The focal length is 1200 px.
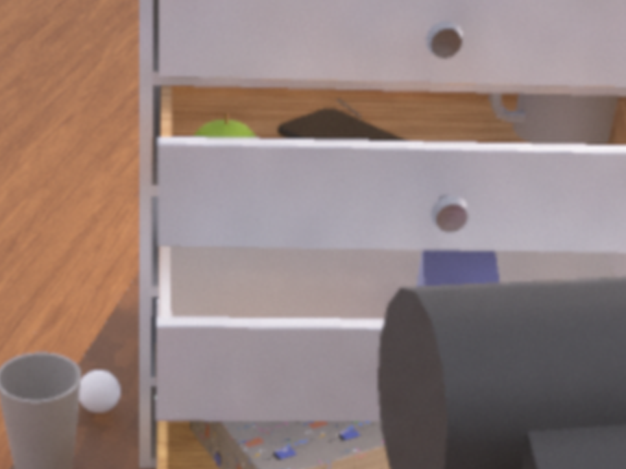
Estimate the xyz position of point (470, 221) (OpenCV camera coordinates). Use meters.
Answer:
(0.119, -0.009, 0.930)

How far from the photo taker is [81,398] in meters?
1.20

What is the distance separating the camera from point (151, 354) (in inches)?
44.44

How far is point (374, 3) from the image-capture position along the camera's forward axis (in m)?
0.94

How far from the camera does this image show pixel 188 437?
117.4 cm

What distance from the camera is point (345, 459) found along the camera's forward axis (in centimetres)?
108.0

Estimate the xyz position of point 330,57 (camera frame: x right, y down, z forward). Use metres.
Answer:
(0.013, -0.136, 0.953)

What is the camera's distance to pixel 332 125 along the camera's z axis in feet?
3.63

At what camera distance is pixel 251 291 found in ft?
3.44

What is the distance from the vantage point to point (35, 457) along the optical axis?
1.08 metres

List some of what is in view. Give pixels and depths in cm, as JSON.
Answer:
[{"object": "ball", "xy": [99, 391], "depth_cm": 119.3}]
